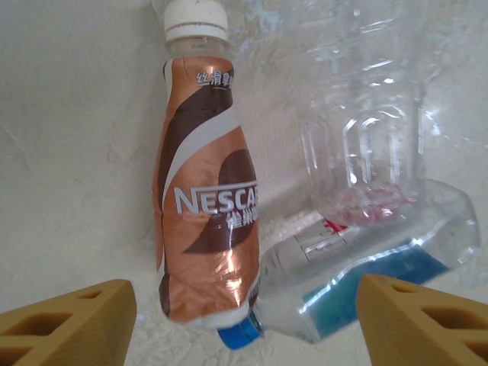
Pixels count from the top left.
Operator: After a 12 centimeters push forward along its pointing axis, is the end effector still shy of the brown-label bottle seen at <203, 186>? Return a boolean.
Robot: false
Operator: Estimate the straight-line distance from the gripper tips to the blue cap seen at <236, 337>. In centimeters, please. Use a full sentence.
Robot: The gap from the gripper tips to the blue cap seen at <236, 337> is around 10.6 centimeters.
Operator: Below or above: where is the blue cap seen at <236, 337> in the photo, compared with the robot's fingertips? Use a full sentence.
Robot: The blue cap seen at <236, 337> appears below the robot's fingertips in the photo.
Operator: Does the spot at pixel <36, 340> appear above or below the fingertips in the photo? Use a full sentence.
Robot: In the photo, the spot at pixel <36, 340> is below the fingertips.
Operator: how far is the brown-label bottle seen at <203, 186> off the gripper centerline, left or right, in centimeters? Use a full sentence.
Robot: Measured sideways from the fingers, the position of the brown-label bottle seen at <203, 186> is 1.9 centimeters left.
